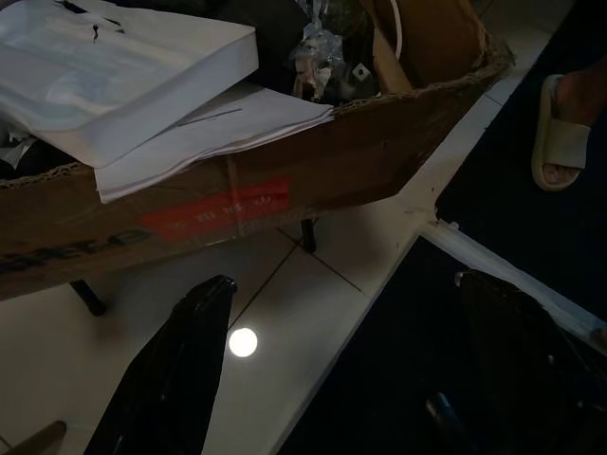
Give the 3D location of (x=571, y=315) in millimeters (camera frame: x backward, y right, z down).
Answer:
(-802, 550, 186)

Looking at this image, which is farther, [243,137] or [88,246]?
[88,246]

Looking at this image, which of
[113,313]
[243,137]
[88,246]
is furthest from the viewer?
[113,313]

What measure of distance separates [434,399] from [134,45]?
71.2 cm

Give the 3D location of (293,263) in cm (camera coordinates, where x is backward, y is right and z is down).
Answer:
(-81.6, -2.8, 8.0)

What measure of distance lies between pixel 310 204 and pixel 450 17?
16.6 cm

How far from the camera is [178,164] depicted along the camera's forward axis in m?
0.182

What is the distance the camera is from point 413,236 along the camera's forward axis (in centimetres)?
85.5

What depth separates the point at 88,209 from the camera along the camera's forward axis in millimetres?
223

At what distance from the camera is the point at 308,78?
247 millimetres

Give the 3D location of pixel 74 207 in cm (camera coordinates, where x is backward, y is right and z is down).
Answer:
(-21.6, -13.0, -1.1)

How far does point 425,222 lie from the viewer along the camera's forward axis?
869 millimetres

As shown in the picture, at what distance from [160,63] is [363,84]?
131mm

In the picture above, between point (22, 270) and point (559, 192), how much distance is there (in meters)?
1.056

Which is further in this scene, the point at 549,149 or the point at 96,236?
the point at 549,149

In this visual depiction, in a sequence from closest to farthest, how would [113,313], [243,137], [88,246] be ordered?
[243,137] → [88,246] → [113,313]

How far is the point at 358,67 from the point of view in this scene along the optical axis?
0.267 metres

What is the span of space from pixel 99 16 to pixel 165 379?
28.8 centimetres

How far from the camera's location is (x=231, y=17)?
0.776 feet

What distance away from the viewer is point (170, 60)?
22.0 cm

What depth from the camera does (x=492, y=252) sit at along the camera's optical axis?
84.6cm
